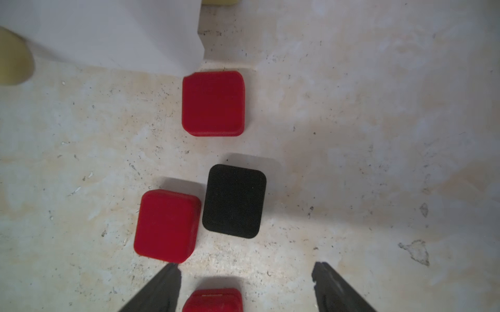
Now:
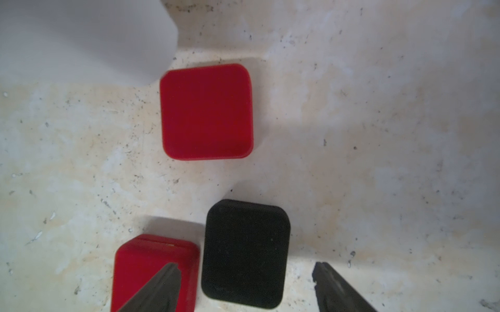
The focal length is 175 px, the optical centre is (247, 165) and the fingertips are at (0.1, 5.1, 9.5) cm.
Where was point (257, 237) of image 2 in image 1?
[243, 186]
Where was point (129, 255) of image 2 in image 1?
[151, 199]
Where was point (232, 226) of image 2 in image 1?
[226, 179]
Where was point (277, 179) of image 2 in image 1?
[260, 153]
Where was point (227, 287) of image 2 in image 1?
[221, 221]
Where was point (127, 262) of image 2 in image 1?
[150, 203]
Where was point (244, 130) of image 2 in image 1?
[238, 114]
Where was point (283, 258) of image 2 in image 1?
[260, 200]
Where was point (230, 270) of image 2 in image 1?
[223, 209]
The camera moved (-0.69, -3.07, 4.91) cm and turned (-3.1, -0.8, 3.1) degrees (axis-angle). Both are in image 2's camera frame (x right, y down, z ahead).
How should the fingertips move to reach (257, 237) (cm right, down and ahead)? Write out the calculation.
Same point in image 1: (243, 186)
Lens distortion: small
Without the rotation = (243, 186) rotated by (3.1, 0.8, -3.1) degrees = (246, 177)
Shift in y = 177 − 237 = -60 px
Pixels from centre = 177 − 165 = 12 px
Depth = (focal length × move down − pixels from centre × move ahead) ÷ shift = (175 × (-3.07) − 12 × 4.91) ÷ (-60) = (-537.25 − 58.92) ÷ (-60) = -596.17 ÷ (-60) = 9.9 cm
Right of the camera ≈ 0.6 cm
Down from the camera ≈ 3.8 cm
Offset = (right, down, depth) − fingertips = (0.6, 3.8, 9.9) − (0.1, 5.1, 9.5) = (0.5, -1.3, 0.4) cm
Is that point where the fingertips would close? maybe
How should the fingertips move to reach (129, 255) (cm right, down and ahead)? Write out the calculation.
Same point in image 1: (151, 199)
Lens distortion: small
Without the rotation = (151, 199) rotated by (3.1, 0.8, -3.1) degrees = (157, 194)
Shift in y = 194 − 255 = -61 px
Pixels from centre = 194 − 165 = 29 px
Depth = (focal length × move down − pixels from centre × move ahead) ÷ shift = (175 × (-3.07) − 29 × 4.91) ÷ (-61) = (-537.25 − 142.39) ÷ (-61) = -679.64 ÷ (-61) = 11.1 cm
Right of the camera ≈ -7.5 cm
Down from the camera ≈ 5.3 cm
Offset = (right, down, depth) − fingertips = (-7.5, 5.3, 11.1) − (0.1, 5.1, 9.5) = (-7.6, 0.2, 1.6) cm
Is that point where the fingertips would close? no
